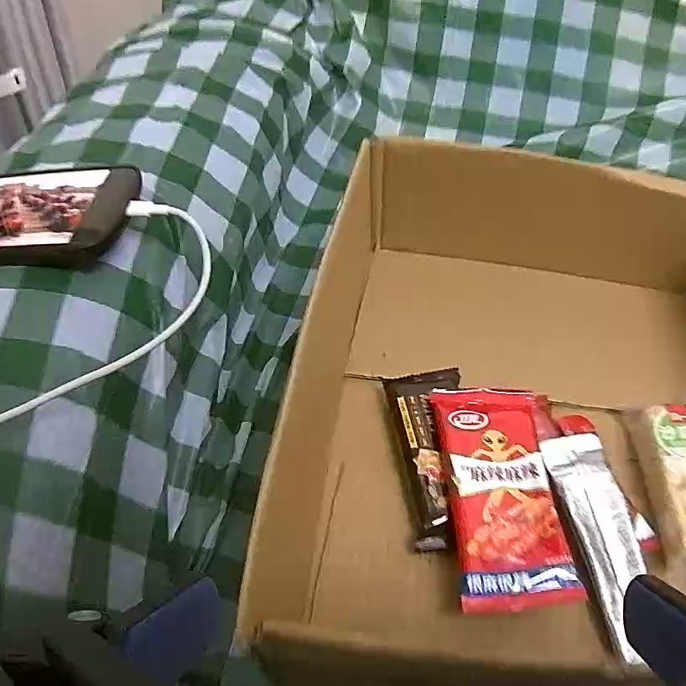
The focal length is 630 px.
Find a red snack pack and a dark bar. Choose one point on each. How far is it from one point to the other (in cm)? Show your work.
Red snack pack: pixel (506, 506), depth ≈ 31.9 cm
Dark bar: pixel (423, 456), depth ≈ 34.0 cm
Difference in the image plane ≈ 4.9 cm
Depth difference = 34.0 - 31.9 = 2.1 cm
Straight-line distance = sqrt(difference in the image plane^2 + depth difference^2) = sqrt(4.9^2 + 2.1^2) = 5.3 cm
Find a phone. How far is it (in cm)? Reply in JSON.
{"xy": [15, 214], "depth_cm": 27.0}
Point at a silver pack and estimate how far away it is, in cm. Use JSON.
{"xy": [597, 532], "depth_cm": 32.1}
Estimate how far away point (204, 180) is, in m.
0.363
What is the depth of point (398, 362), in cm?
40.0
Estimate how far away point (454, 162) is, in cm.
39.7
